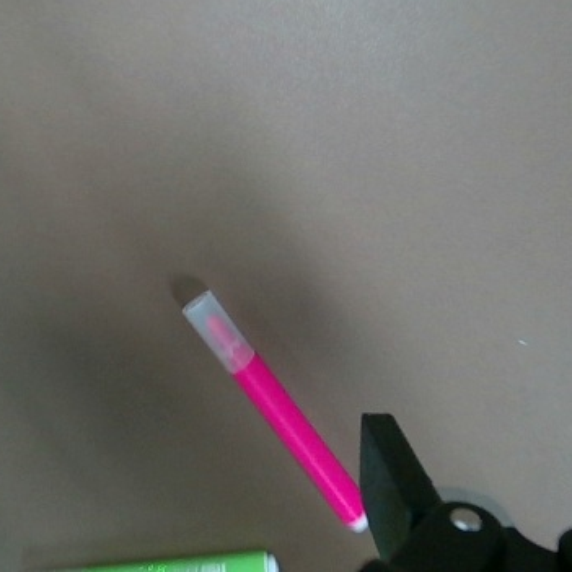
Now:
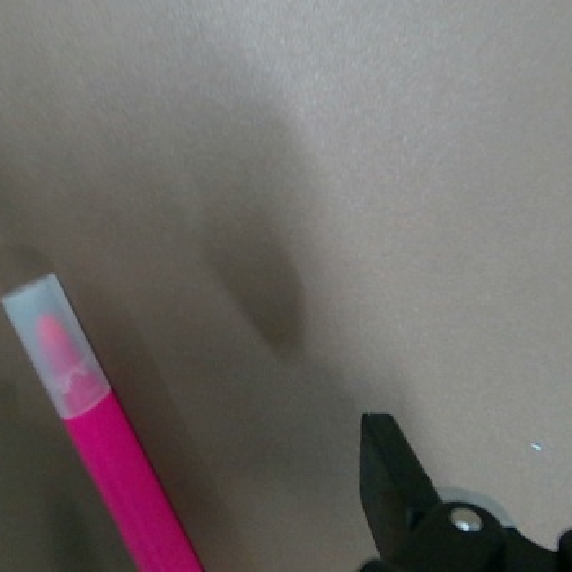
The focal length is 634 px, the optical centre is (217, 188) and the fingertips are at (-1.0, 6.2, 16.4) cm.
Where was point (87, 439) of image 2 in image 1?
[249, 385]
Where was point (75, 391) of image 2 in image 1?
[236, 356]
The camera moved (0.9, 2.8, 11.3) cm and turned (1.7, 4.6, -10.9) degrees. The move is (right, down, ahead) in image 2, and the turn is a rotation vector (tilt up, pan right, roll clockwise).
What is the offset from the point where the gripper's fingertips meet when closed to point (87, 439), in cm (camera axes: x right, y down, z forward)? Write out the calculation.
Match in image 1: (249, 385)
Lens distortion: small
Without the rotation = (249, 385) rotated by (-1.7, -4.6, 10.9) degrees = (158, 404)
Shift in x = 158 - 87 = 71 px
Pixels from centre = 158 - 217 = -59 px
Depth = (focal length * move right - pixels from centre * move ahead) / shift = (634 * 0.9 - (-59) * 11.3) / 71 = (570.6 - (-666.7)) / 71 = 1237.3 / 71 = 17.4 cm
Right of the camera = (x - centre x) * depth / focal length = (87 - 217) * 17.4 / 634 = -3.6 cm
Down from the camera = (y - centre y) * depth / focal length = (439 - 188) * 17.4 / 634 = 6.9 cm
From the fingertips = (right, down, depth) - fingertips = (-3.6, 6.9, 17.4) - (-1.0, 6.2, 16.4) = (-2.6, 0.7, 1.0) cm
If I closed now, would that point be between the fingertips? maybe
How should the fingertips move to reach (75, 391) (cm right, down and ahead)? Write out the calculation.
Match in image 1: (236, 356)
Lens distortion: small
Without the rotation = (236, 356) rotated by (-1.7, -4.6, 10.9) degrees = (151, 372)
Shift in x = 151 - 75 = 76 px
Pixels from centre = 151 - 217 = -66 px
Depth = (focal length * move right - pixels from centre * move ahead) / shift = (634 * 0.9 - (-66) * 11.3) / 76 = (570.6 - (-745.8)) / 76 = 1316.4 / 76 = 17.3 cm
Right of the camera = (x - centre x) * depth / focal length = (75 - 217) * 17.3 / 634 = -3.9 cm
Down from the camera = (y - centre y) * depth / focal length = (391 - 188) * 17.3 / 634 = 5.5 cm
From the fingertips = (right, down, depth) - fingertips = (-3.9, 5.5, 17.3) - (-1.0, 6.2, 16.4) = (-2.9, -0.7, 0.9) cm
If I closed now, would that point be between the fingertips? maybe
